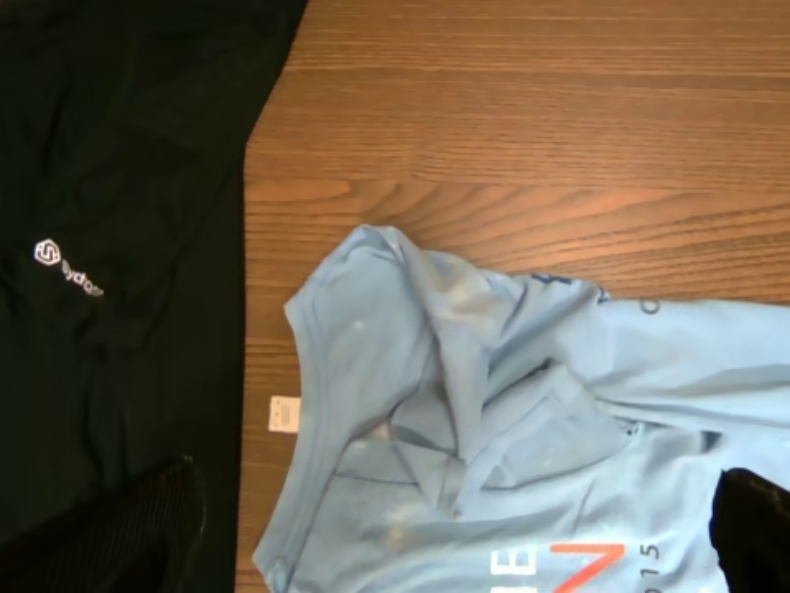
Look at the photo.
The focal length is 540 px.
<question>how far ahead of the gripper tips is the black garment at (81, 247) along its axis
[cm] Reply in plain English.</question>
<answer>Depth-wise, along the approach, the black garment at (81, 247) lies in front of the fingers by 29.4 cm.</answer>
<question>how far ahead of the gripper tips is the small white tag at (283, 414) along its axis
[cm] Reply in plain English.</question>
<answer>Depth-wise, along the approach, the small white tag at (283, 414) lies in front of the fingers by 25.4 cm.</answer>
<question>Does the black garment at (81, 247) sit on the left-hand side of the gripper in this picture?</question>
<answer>yes</answer>
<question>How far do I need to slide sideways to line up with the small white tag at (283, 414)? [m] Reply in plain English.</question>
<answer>Compared with the fingertips, the small white tag at (283, 414) sits off to the side by 0.135 m to the left.</answer>
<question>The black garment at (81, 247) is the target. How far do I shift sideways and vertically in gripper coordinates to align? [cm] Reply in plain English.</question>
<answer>To line the gripper up with the black garment at (81, 247) in its own frame, it should move 27.9 cm to the left and 6.6 cm down.</answer>
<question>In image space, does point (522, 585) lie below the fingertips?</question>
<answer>Yes.</answer>
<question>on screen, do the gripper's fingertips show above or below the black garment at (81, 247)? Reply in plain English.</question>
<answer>In the frame, the gripper's fingertips are below the black garment at (81, 247).</answer>
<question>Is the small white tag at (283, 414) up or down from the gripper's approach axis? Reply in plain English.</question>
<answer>To aim directly at the small white tag at (283, 414), the end effector must shift, in its own frame, down.</answer>
